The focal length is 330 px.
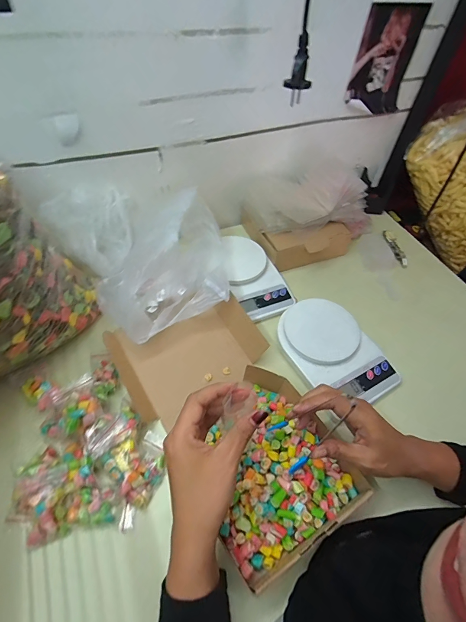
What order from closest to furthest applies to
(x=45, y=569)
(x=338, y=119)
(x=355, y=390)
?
1. (x=45, y=569)
2. (x=355, y=390)
3. (x=338, y=119)

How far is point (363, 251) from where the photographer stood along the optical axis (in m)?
0.652

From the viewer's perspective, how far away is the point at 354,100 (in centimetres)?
57.8

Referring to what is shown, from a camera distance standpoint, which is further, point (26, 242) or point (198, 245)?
point (198, 245)

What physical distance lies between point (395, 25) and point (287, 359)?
1.769 ft

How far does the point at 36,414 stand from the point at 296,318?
386mm

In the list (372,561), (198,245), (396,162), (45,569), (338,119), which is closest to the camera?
(372,561)

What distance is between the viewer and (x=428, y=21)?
0.537m

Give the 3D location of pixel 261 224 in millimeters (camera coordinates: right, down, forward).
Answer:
(51, -156, 606)

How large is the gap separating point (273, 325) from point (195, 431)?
28.6cm

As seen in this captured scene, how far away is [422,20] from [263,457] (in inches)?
27.24

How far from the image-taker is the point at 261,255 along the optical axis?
2.001 feet

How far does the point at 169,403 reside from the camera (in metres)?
0.462

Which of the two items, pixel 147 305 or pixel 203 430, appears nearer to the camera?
pixel 203 430

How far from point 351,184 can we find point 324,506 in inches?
19.46

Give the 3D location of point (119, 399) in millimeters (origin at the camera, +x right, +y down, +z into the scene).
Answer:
(-153, 119, 451)

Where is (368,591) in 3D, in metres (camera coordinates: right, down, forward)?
(0.098, 0.203, 0.242)

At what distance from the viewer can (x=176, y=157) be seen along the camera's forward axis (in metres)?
0.552

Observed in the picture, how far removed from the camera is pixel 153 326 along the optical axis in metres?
0.476

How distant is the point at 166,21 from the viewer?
42.1 cm

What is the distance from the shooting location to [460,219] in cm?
65.1

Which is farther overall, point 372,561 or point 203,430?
point 203,430

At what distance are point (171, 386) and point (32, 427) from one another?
0.183 meters
